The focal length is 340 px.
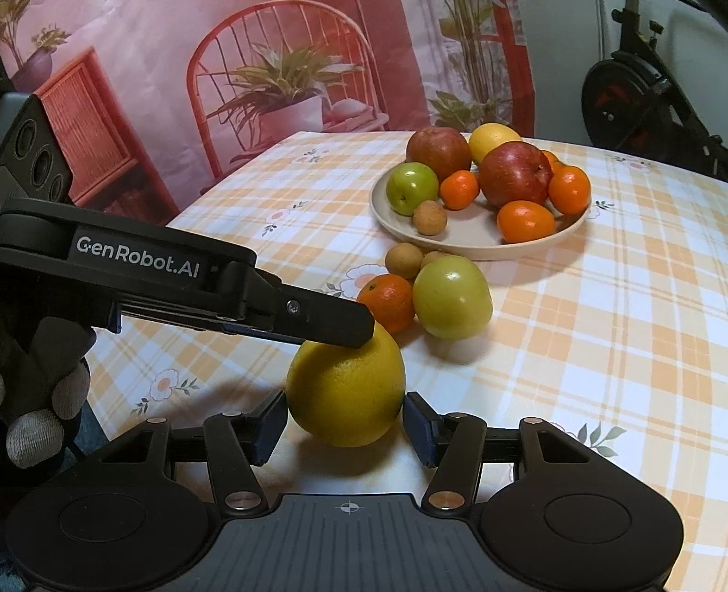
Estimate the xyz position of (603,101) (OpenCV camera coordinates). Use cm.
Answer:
(92.4, -76.1, 92.7)

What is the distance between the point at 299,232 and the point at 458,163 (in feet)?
0.551

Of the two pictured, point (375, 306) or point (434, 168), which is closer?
point (375, 306)

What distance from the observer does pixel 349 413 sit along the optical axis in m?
0.122

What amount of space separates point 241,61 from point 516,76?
0.728 metres

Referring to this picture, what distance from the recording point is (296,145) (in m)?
0.584

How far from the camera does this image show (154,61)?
1.545 ft

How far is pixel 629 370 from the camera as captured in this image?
149 millimetres

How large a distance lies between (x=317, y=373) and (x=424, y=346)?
0.308 ft

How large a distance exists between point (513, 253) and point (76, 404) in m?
0.253

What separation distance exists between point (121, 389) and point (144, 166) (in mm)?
558

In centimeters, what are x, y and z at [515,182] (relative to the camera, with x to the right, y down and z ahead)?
(11.3, -8.6, 23.1)

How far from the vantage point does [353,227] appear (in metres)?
0.318

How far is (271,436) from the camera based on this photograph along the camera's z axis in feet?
0.343

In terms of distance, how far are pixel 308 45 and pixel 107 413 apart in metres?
0.735

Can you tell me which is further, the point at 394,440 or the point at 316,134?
the point at 316,134

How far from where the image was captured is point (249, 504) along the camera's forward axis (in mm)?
53

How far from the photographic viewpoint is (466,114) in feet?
2.656

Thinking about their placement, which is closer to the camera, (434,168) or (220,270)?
(220,270)

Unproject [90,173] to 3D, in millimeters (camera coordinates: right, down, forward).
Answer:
(-567, -272, 522)

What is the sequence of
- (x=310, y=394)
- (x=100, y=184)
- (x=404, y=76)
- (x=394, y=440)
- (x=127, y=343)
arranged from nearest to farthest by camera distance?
1. (x=310, y=394)
2. (x=394, y=440)
3. (x=127, y=343)
4. (x=100, y=184)
5. (x=404, y=76)

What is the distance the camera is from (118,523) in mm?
38

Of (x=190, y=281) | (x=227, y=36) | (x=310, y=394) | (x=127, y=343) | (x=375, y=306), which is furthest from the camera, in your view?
(x=227, y=36)
